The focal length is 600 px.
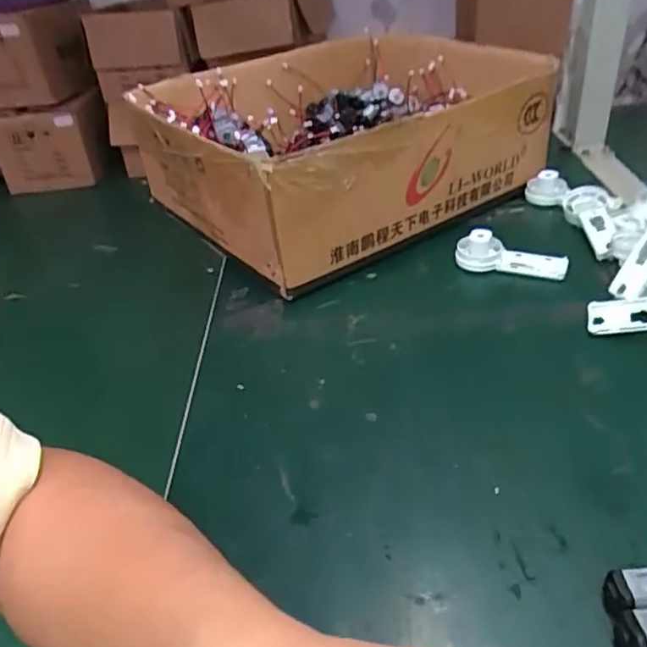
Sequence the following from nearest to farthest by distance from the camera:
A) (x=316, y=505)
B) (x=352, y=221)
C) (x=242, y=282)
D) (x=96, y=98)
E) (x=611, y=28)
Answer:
1. (x=316, y=505)
2. (x=352, y=221)
3. (x=242, y=282)
4. (x=611, y=28)
5. (x=96, y=98)

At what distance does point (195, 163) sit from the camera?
0.528 meters

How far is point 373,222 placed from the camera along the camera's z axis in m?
0.521

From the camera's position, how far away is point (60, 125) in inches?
103.60

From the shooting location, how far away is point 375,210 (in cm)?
51.6

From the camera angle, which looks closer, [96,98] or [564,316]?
[564,316]

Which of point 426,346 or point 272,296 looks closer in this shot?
point 426,346

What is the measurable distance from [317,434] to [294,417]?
20 mm

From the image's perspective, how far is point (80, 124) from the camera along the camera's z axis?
2635mm

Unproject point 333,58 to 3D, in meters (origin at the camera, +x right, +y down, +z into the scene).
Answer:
(0.013, -0.346, 0.793)

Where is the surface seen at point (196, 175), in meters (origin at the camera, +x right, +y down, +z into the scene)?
(-0.113, -0.131, 0.542)

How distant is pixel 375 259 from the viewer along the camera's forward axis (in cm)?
55.0

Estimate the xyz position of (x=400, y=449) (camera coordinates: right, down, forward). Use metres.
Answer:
(0.048, 0.078, 0.373)

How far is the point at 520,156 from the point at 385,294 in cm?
23.1

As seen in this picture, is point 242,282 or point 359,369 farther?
point 242,282

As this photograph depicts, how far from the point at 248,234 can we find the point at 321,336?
0.113 meters

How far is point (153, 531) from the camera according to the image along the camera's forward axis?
0.813 feet

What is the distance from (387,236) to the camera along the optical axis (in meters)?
0.542

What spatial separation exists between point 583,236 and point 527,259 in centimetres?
8.5

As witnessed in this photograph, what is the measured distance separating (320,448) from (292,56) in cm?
58.0

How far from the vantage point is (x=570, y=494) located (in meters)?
0.330

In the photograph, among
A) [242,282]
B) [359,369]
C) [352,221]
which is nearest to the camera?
[359,369]

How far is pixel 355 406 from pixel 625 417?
172mm
